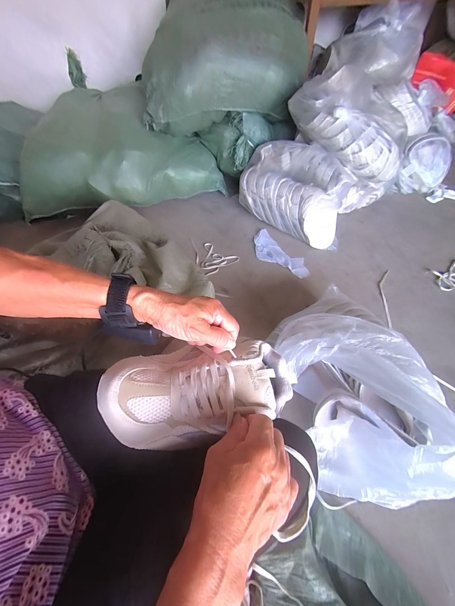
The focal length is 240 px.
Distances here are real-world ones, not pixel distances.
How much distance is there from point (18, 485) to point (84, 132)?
146.5cm

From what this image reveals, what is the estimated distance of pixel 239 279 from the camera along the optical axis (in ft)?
2.950

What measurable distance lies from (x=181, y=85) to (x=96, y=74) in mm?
942

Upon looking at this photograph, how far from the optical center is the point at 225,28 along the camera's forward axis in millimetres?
965

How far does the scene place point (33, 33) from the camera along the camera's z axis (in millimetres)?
1412

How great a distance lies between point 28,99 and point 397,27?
2097 millimetres

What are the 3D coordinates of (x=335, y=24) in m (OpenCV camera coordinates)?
(0.558, -1.440, 1.234)

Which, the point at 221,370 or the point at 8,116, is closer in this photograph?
the point at 221,370

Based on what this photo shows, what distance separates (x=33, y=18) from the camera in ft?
4.508

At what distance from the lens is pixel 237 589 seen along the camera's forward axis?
0.523 ft

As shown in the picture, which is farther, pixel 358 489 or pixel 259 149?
pixel 259 149

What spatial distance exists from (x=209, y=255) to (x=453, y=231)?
1013mm

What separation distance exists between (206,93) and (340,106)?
1.790ft

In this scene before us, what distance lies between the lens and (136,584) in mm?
201

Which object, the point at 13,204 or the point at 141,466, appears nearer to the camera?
the point at 141,466

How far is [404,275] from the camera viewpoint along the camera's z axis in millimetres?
884

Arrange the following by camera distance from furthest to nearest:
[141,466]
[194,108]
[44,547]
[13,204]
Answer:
[13,204]
[194,108]
[141,466]
[44,547]

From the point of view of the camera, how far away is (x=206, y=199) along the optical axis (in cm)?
123.9

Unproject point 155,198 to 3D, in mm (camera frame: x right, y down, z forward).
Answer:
(-347, -503, 1147)

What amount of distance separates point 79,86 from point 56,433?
2.114m

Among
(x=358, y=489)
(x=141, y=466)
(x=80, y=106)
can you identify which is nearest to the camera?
(x=141, y=466)

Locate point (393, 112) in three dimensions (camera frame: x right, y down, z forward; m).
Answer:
(0.557, -0.640, 0.799)

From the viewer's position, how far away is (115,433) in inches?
10.17
